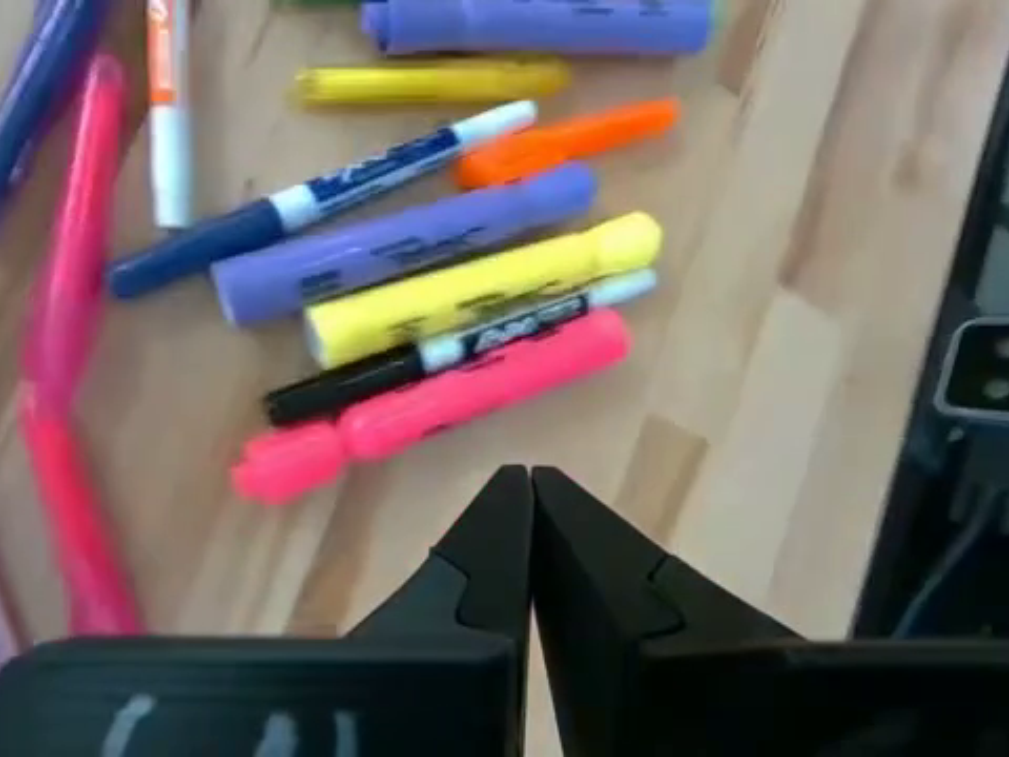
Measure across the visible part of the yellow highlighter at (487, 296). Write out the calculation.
Real size ≈ 1.8 cm
Opposite edges: (477, 260), (493, 316)
Apparent size = √((493 - 477)² + (316 - 260)²) = 58 px
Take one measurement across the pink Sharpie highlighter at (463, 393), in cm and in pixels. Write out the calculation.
Real size ≈ 12.6 cm
Opposite edges: (234, 485), (624, 329)
Apparent size = √((624 - 234)² + (485 - 329)²) = 420 px
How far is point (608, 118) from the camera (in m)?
0.226
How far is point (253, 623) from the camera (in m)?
0.192
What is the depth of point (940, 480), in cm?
29.1
